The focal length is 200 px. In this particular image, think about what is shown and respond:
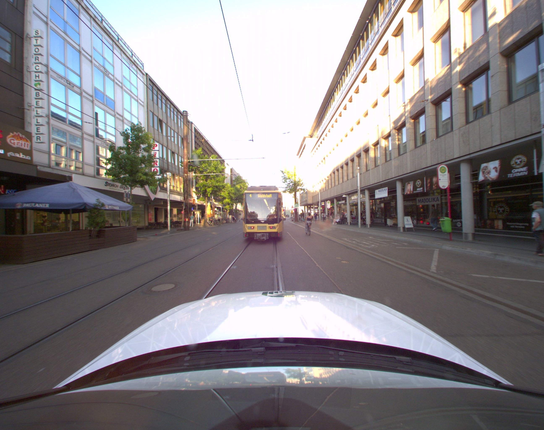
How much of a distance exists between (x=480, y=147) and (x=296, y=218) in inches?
1476

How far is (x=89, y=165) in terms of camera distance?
15.5 metres

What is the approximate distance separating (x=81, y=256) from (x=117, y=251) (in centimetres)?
133

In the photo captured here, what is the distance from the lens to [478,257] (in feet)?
21.6

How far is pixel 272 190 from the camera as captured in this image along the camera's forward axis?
1162cm

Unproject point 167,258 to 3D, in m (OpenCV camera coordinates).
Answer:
(-4.11, 1.70, 7.75)

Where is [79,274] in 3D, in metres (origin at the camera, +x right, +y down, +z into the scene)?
(-5.58, 1.71, 5.78)

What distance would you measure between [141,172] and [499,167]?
18744mm

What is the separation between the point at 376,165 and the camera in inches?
713

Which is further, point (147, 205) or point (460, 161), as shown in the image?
point (147, 205)

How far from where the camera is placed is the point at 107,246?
10570 millimetres

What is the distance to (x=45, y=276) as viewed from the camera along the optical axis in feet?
18.5

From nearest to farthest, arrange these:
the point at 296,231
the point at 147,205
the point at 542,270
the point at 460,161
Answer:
1. the point at 542,270
2. the point at 460,161
3. the point at 296,231
4. the point at 147,205

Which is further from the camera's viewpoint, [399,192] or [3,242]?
[399,192]

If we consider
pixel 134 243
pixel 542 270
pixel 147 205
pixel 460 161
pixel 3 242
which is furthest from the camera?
pixel 147 205

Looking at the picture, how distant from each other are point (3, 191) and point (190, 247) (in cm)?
998

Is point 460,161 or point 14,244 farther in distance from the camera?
point 460,161

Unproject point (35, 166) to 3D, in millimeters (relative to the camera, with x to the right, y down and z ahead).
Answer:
(-11539, -2218, 9759)

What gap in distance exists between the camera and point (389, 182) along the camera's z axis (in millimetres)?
16669

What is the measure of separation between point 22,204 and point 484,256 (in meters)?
18.1

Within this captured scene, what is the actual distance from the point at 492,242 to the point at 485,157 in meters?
3.93

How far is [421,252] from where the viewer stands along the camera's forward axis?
25.6ft

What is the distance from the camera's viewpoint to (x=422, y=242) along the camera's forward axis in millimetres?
9658
